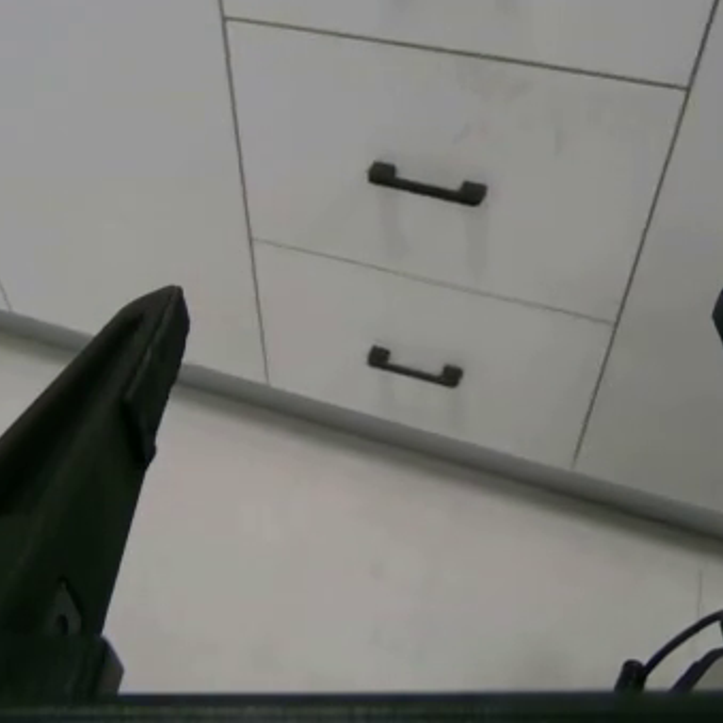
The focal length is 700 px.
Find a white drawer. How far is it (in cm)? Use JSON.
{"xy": [587, 11], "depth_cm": 48.9}
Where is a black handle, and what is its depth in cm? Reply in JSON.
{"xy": [382, 175], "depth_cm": 60.3}
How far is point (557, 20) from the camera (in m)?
0.498
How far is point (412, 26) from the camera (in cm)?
53.2
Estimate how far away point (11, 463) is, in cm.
8.5
